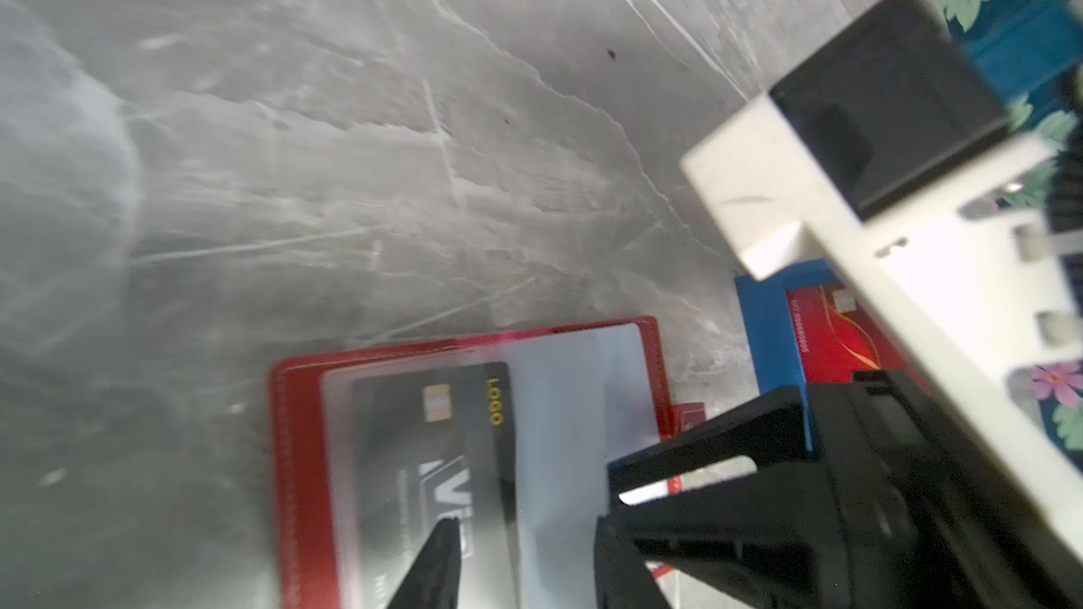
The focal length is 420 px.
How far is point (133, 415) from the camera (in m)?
0.112
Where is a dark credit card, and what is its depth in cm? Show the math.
Pixel: (435, 433)
Edge pixels: (358, 516), (515, 508)
Size in the image = √((515 − 358)² + (516 − 508)²) = 157 px
Actual size ≈ 5.3 cm
Distance from the camera = focal length × actual size / size in the image = 420 × 5.3 / 157 = 14.2 cm
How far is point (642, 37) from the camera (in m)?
0.238
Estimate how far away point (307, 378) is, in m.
0.133
